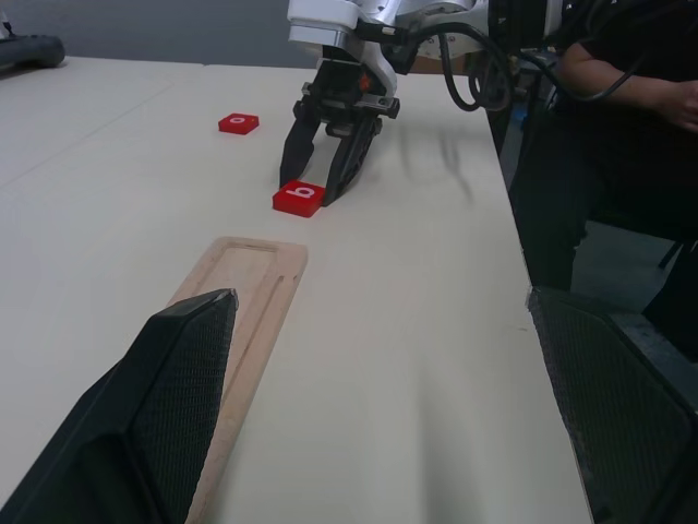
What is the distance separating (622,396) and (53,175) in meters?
0.409

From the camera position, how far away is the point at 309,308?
9.00 inches

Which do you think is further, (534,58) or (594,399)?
(534,58)

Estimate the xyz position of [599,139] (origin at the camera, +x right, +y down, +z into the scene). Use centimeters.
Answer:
(53.7, -27.1, 90.9)

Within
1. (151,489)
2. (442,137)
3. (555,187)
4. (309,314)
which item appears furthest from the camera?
(555,187)

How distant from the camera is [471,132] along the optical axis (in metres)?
0.438

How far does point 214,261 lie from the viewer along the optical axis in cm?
25.4

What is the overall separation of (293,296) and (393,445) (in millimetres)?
98

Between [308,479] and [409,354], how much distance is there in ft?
0.245

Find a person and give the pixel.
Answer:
(633, 98)

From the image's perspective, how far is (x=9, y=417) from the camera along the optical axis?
0.175m

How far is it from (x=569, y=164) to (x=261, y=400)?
953mm

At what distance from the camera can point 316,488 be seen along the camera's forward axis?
0.154 meters

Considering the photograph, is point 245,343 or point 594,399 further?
point 245,343

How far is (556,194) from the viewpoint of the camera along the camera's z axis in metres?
0.932

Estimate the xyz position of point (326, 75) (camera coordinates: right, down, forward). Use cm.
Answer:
(-1.6, -13.6, 30.7)

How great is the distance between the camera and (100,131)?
1.383ft

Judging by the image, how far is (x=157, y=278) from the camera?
0.245m
